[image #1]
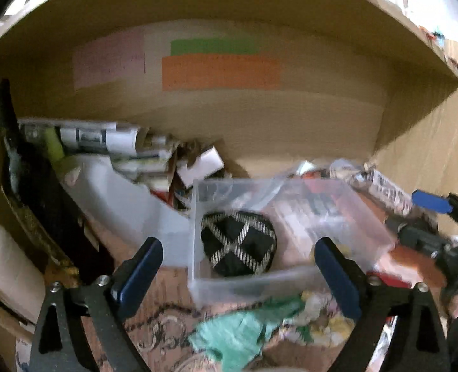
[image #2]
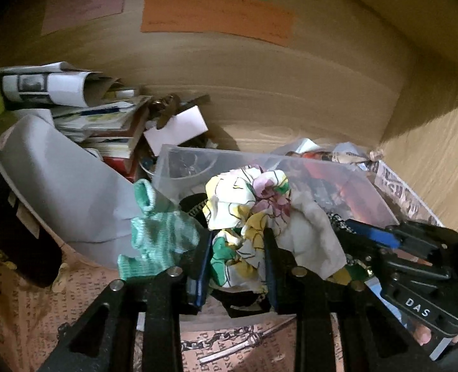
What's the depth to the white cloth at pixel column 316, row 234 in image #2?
108 millimetres.

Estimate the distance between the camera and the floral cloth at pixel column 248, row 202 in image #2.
112 millimetres.

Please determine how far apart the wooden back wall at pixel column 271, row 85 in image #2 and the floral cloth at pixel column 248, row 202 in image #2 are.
232 millimetres.

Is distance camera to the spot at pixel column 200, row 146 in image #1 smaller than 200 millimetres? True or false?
False.

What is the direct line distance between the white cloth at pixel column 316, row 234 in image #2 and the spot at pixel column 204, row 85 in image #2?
243 millimetres.

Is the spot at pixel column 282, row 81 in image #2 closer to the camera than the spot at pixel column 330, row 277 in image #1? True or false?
False.

